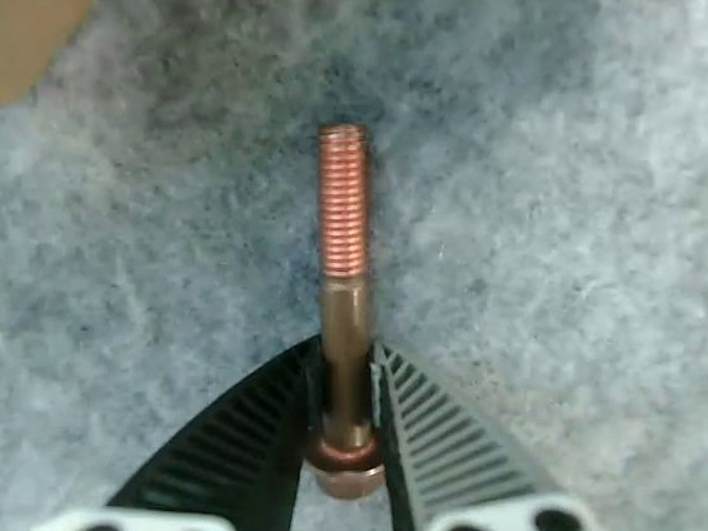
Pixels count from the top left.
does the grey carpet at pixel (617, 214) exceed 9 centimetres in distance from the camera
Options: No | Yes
Yes
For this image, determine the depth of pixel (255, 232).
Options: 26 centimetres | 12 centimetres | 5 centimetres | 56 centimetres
12 centimetres
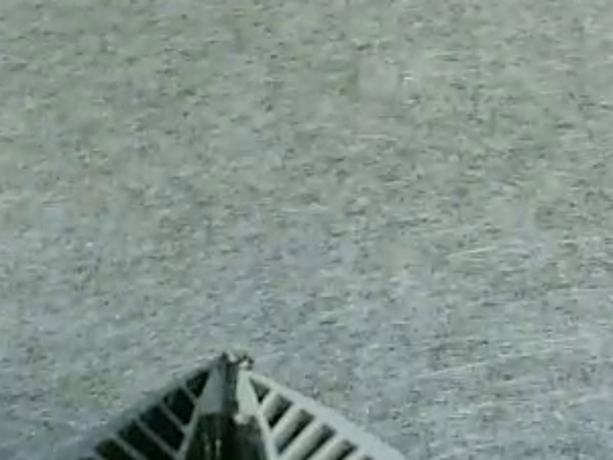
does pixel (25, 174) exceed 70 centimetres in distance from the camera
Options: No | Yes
No
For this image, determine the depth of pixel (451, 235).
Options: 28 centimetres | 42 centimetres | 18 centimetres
28 centimetres
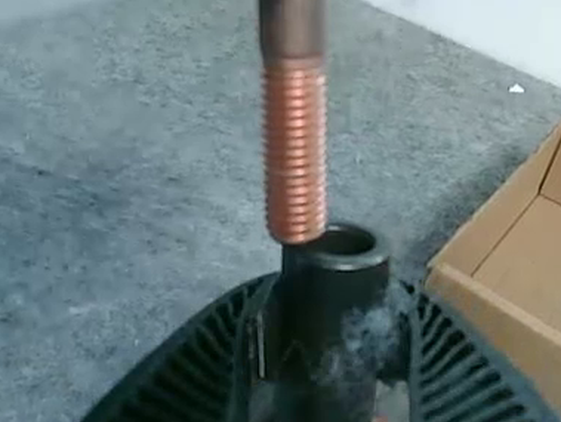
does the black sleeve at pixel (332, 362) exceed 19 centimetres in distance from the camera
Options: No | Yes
No
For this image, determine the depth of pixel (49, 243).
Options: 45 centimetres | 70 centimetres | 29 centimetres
29 centimetres
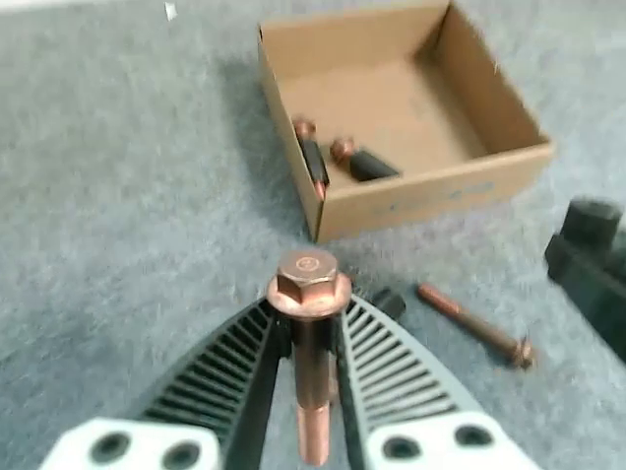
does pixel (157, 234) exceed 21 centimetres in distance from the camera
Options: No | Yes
Yes
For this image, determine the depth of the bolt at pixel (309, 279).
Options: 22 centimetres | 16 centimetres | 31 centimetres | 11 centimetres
11 centimetres
